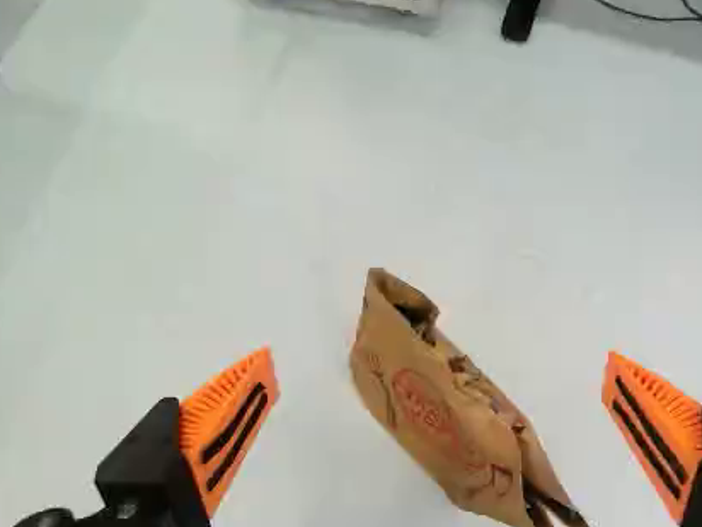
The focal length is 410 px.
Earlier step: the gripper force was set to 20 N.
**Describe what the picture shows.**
A crumpled brown paper bag with red printing lies on a pale surface between the two orange fingers of a gripper.

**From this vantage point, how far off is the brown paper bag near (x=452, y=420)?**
49.4 cm

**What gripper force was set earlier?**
20 N

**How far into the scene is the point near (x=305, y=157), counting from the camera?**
89.7 cm

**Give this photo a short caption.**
Crumpled paper bag between orange gripper fingers

